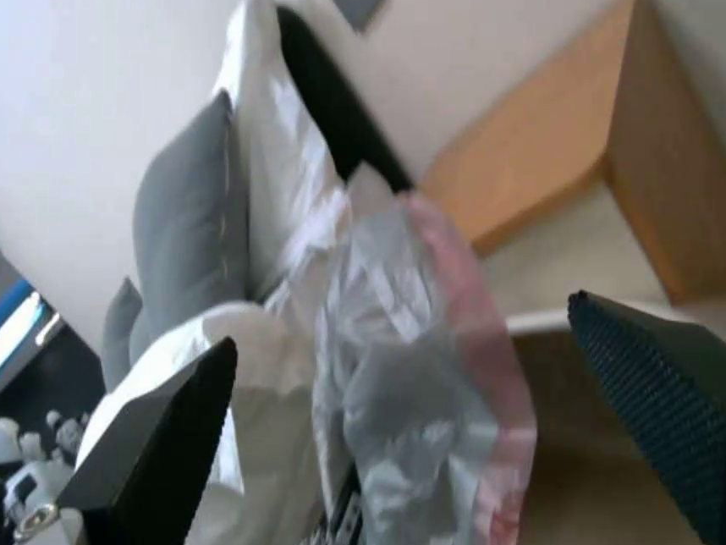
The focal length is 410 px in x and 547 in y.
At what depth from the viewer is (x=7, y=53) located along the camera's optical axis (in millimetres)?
1538

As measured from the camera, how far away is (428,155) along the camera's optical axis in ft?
2.73

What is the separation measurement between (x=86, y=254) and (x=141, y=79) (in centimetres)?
153.5

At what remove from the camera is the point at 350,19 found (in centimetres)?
76.0

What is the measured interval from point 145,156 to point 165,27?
50.5 cm

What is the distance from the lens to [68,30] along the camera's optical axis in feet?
4.07

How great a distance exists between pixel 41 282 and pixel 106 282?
3.611ft

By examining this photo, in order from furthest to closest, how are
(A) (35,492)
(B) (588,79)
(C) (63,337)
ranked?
1. (C) (63,337)
2. (A) (35,492)
3. (B) (588,79)

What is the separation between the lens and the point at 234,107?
75.6 cm

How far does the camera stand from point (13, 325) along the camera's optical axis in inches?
142.75

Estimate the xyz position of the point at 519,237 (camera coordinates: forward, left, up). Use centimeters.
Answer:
(41.9, -16.3, 2.7)

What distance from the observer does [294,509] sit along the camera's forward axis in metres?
0.54

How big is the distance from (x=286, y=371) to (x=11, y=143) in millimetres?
2263

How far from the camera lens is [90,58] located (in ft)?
4.14

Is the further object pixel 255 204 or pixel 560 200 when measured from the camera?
pixel 255 204

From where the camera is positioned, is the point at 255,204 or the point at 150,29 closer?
the point at 255,204

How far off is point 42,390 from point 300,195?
156.76 inches

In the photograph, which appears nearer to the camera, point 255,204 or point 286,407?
point 286,407

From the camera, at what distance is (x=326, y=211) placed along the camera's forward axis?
0.73 meters

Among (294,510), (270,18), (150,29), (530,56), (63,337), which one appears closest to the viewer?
(294,510)

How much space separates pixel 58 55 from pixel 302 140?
111.3 centimetres

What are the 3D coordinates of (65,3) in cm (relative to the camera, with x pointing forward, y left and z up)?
(117.5, 85.5, 58.0)

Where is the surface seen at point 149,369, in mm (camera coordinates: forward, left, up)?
(497, 256, -87)
